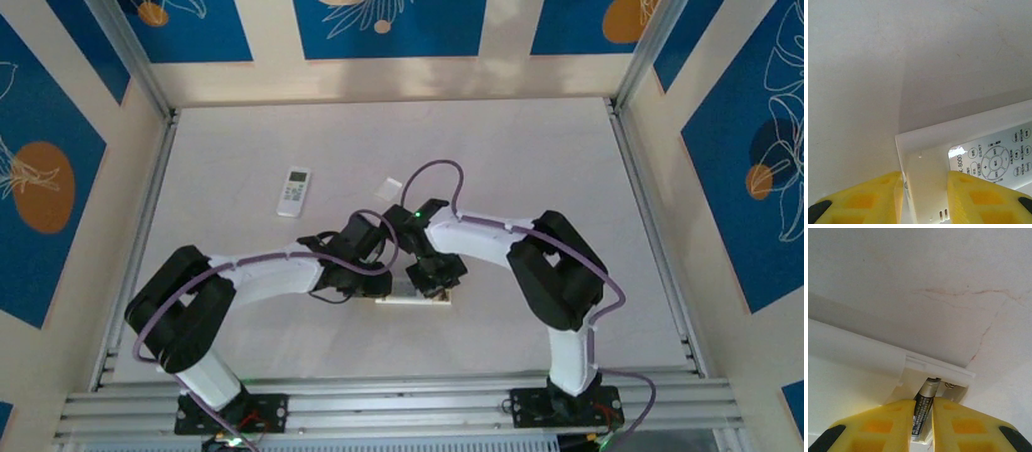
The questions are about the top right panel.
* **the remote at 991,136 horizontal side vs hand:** right
